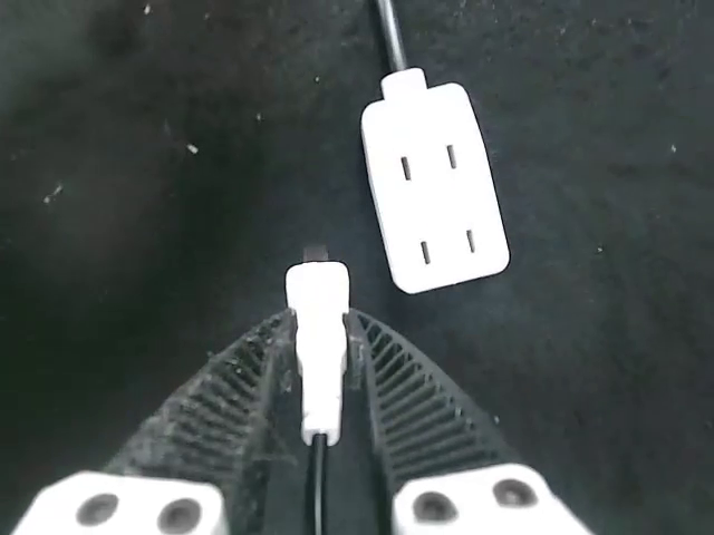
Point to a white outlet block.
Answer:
(435, 190)

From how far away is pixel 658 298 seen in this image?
0.152 metres

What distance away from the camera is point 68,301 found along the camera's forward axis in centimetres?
14.8

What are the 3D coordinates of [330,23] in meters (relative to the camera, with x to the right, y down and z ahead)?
(-0.006, -0.066, 0.143)

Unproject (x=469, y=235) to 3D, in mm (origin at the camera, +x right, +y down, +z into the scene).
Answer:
(31, -6, 132)

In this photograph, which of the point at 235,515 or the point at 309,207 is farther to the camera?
the point at 309,207

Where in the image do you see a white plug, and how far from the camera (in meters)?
[318,299], 0.122 meters

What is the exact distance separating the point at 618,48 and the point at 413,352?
0.109 meters

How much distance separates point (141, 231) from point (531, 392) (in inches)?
4.93

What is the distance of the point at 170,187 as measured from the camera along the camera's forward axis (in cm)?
14.6

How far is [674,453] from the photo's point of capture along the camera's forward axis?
0.512 feet

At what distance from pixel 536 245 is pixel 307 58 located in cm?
8.6

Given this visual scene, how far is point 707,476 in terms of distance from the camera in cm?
15.7

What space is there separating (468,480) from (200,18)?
13.4 centimetres

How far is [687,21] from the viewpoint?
0.146m

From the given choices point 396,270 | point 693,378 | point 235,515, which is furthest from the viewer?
point 693,378

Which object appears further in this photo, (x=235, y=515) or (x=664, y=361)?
(x=664, y=361)

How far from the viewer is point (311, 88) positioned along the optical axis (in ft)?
0.475

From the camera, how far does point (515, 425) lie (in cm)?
15.5
